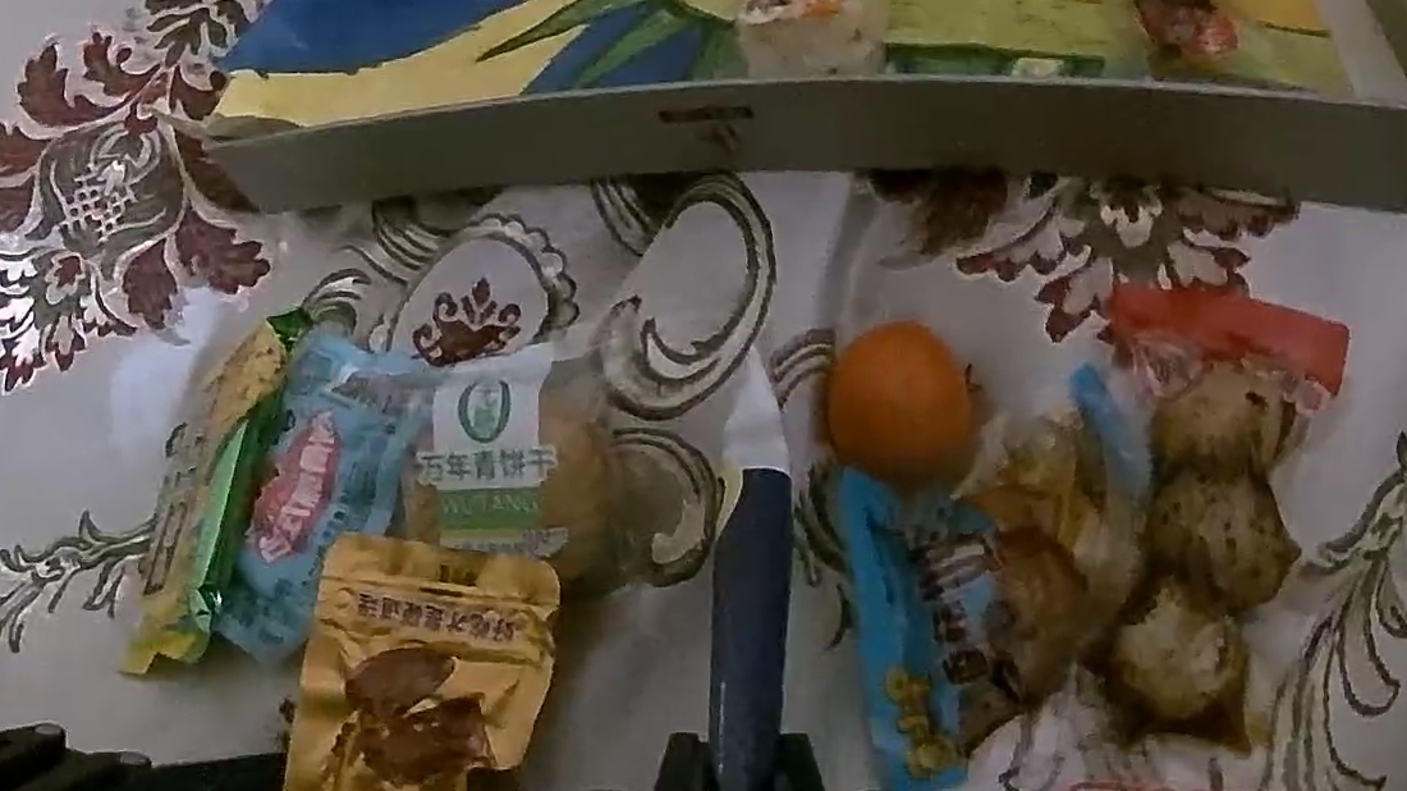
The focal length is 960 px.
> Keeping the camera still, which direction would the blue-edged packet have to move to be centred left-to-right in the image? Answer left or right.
left
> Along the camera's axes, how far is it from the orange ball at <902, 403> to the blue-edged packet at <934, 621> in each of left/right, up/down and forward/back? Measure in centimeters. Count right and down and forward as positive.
(0.5, 4.8, -1.1)
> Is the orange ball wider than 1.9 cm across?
yes
